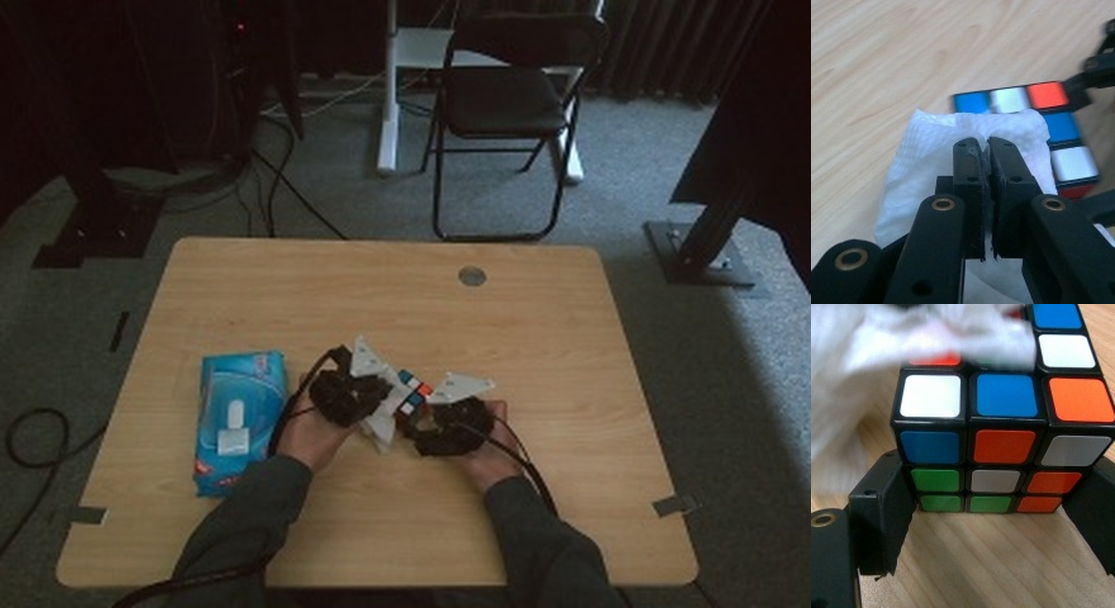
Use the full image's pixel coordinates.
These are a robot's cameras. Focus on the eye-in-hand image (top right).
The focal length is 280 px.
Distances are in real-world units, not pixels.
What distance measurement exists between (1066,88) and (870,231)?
0.456 feet

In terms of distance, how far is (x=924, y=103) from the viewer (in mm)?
205

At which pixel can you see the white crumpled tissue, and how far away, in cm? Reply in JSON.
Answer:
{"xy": [942, 157], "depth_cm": 9.8}

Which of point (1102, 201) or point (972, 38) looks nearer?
point (1102, 201)

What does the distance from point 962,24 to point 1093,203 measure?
0.629 feet

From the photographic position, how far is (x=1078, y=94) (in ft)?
0.510

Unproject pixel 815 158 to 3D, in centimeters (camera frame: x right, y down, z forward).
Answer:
(-10.2, 0.5, 18.6)

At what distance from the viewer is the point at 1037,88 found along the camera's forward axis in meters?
0.136

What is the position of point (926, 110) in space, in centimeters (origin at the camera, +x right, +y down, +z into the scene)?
(-2.7, -3.0, 20.2)

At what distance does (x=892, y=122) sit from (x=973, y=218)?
14.1 centimetres

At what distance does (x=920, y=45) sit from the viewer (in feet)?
0.770

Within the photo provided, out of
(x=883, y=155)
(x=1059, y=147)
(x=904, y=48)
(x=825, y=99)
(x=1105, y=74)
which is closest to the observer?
(x=1059, y=147)

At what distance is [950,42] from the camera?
23.5 cm

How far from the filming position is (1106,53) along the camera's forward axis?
0.144 metres

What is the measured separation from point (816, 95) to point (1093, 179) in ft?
0.667

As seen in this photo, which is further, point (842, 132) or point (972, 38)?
point (972, 38)

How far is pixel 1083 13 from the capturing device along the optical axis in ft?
0.807

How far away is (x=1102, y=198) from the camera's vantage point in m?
0.126
